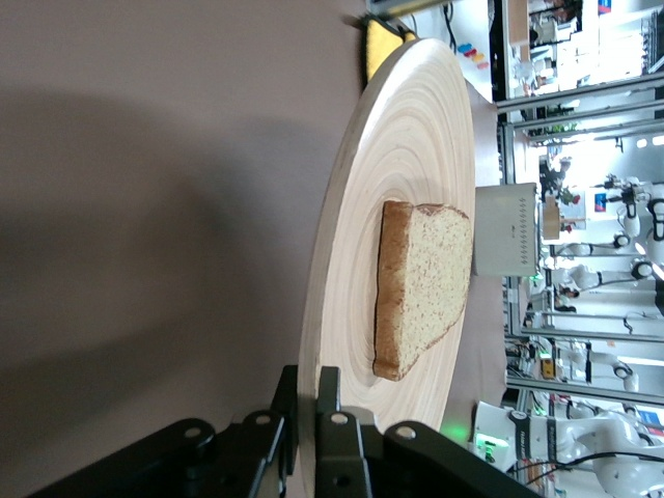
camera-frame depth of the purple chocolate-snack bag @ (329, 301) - purple chocolate-snack bag not found
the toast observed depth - 280 mm
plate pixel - (404, 156)
